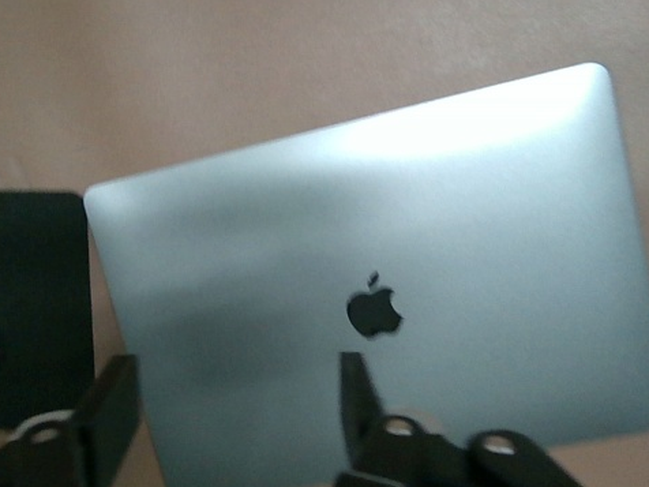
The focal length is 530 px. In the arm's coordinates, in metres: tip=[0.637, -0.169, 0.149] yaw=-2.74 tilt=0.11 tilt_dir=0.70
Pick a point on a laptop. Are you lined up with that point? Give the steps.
Laptop: pixel (451, 239)
Going straight down, the gripper lands at: (283, 252)
Offset right in the picture ~ 0.098 m
Offset up in the picture ~ 0.007 m
Picture right, in the arm's axes = (cos(yaw), sin(yaw)) = (cos(-2.74), sin(-2.74)) = (-0.920, -0.391)
Picture up, in the arm's axes = (-sin(yaw), cos(yaw)) = (0.391, -0.920)
Move = offset right * picture right + offset up * picture up = 0.098 * (-0.920, -0.391) + 0.007 * (0.391, -0.920) = (-0.087, -0.045) m
Target = tip + move = (0.637, -0.169) + (-0.087, -0.045) = (0.550, -0.214) m
Distance to move = sqrt((-0.087)**2 + (-0.045)**2) = 0.098 m
Lined up (within 0.02 m)? 0.098 >= 0.02, so no
